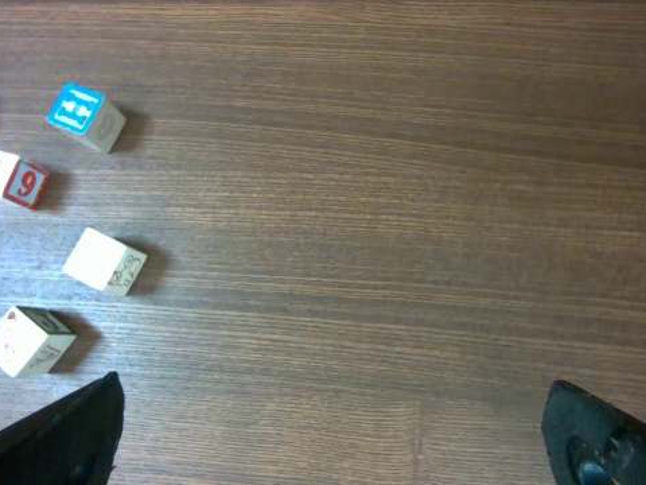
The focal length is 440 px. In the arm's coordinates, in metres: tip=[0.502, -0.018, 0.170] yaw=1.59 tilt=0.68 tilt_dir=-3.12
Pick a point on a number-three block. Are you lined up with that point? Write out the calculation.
Number-three block: pixel (85, 115)
Where the gripper would land if lowered vertically: (335, 369)
Gap right in the picture ≈ -0.164 m
Gap up in the picture ≈ 0.159 m
Picture right, in the arm's axes = (cos(yaw), sin(yaw)) = (cos(1.59), sin(1.59)) = (-0.019, 1.000)
Picture up, in the arm's axes = (-sin(yaw), cos(yaw)) = (-1.000, -0.019)
Move = gap right × picture right + gap up × picture up = -0.164 × (-0.019, 1.000) + 0.159 × (-1.000, -0.019) = (-0.156, -0.167) m
New position = tip + move = (0.502, -0.018) + (-0.156, -0.167) = (0.346, -0.185) m
Length of the move = √((-0.156)² + (-0.167)²) = 0.229 m
Lined up (within 0.02 m)? 0.229 ≥ 0.02, so no
